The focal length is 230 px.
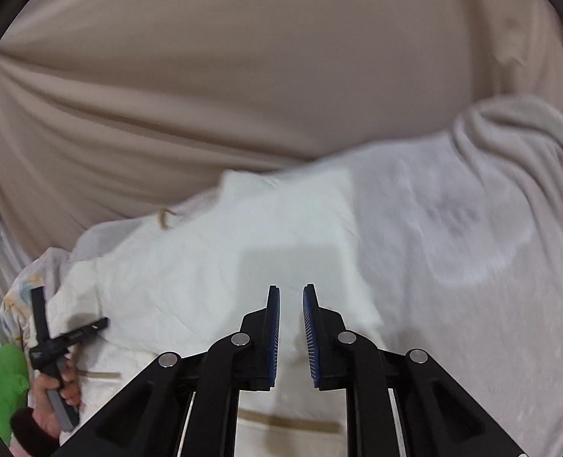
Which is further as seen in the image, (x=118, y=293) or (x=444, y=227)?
(x=118, y=293)

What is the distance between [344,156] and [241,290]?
0.920 ft

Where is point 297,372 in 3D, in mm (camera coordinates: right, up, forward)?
(14, -130, 182)

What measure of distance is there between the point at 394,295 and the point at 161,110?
41.7cm

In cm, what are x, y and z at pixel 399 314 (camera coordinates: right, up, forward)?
(11.1, -8.1, 19.0)

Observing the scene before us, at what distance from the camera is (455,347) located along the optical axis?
0.473 feet

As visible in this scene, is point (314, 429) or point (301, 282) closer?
point (314, 429)

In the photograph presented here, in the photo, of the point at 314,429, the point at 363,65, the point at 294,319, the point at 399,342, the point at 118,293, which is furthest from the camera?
the point at 118,293

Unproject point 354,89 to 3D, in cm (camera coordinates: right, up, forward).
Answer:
(11.4, 22.2, 31.2)

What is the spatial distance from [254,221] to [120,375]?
31.2 cm

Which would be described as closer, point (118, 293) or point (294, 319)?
point (294, 319)

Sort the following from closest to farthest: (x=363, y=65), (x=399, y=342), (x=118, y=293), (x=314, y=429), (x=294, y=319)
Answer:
1. (x=314, y=429)
2. (x=399, y=342)
3. (x=294, y=319)
4. (x=363, y=65)
5. (x=118, y=293)

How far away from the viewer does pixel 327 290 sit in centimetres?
23.4

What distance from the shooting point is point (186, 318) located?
0.271 meters

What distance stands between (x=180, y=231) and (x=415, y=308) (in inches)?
14.87

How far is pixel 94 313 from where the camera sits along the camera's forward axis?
338 mm

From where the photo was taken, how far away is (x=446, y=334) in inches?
6.16

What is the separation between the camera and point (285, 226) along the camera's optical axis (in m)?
0.314

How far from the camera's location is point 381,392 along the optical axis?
0.048 metres

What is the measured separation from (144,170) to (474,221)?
0.551m

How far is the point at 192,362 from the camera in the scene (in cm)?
6.6

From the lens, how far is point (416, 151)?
1.094 ft

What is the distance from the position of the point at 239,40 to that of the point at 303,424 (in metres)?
0.449
